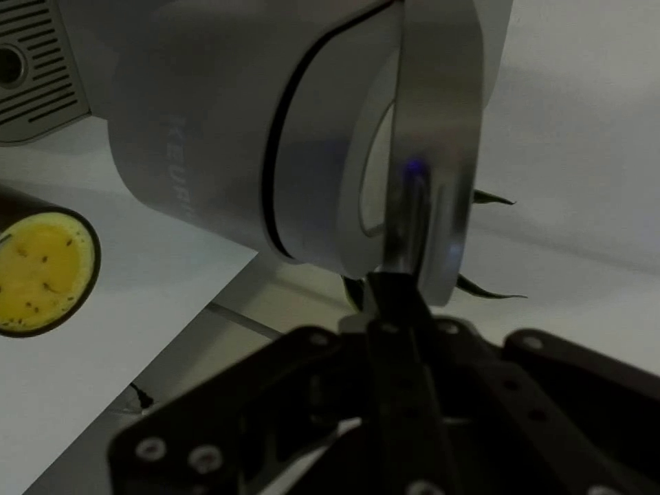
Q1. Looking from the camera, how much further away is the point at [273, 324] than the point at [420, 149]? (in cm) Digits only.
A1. 123.2

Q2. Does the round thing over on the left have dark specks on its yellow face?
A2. Yes, small dark specks are scattered across it.

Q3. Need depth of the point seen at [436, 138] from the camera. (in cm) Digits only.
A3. 16.2

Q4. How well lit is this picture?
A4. It's dim and rather dark.

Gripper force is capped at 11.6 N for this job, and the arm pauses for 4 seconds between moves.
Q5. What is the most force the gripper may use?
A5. 11.6 N

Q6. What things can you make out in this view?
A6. A grey coffee maker, a round yellow object with a dark rim, a pale surface, some pointed dark leaf-like shapes and a black gripper.

